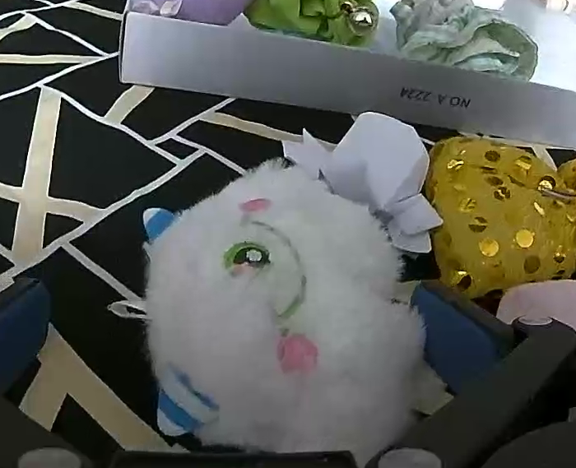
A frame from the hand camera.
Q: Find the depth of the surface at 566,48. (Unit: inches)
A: around 12.7 inches
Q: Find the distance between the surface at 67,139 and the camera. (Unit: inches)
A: around 8.9 inches
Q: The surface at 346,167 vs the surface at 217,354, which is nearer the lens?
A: the surface at 217,354
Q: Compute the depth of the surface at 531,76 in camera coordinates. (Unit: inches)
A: around 12.3 inches
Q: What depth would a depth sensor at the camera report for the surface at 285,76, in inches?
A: around 10.7 inches
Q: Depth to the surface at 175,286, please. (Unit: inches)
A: around 5.4 inches
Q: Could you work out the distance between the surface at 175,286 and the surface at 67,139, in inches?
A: around 4.6 inches
